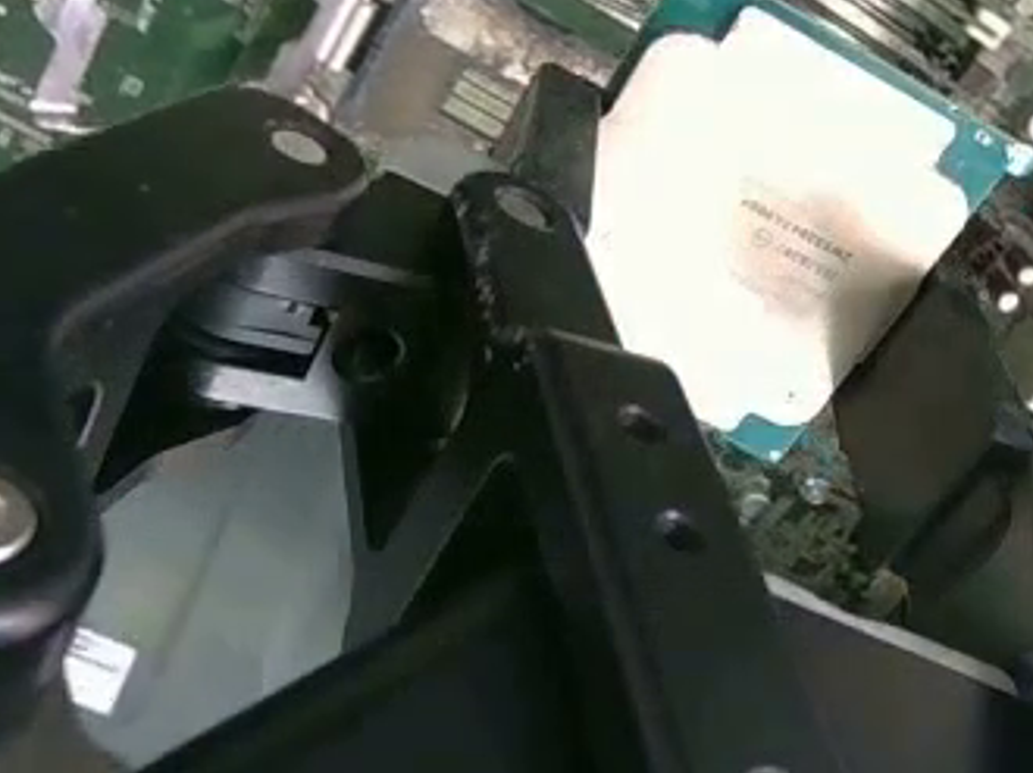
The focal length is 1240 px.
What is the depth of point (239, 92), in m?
0.11
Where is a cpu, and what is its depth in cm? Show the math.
Pixel: (774, 236)
Edge pixels: (601, 119), (900, 308)
Apparent size = sqrt((900 - 601)^2 + (308 - 119)^2) = 354 px
True size ≈ 4.3 cm
Distance = focal length * true size / apparent size = 1240 * 4.3 / 354 = 15.1 cm
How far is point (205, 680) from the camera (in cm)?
23.5
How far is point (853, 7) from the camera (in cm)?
28.4
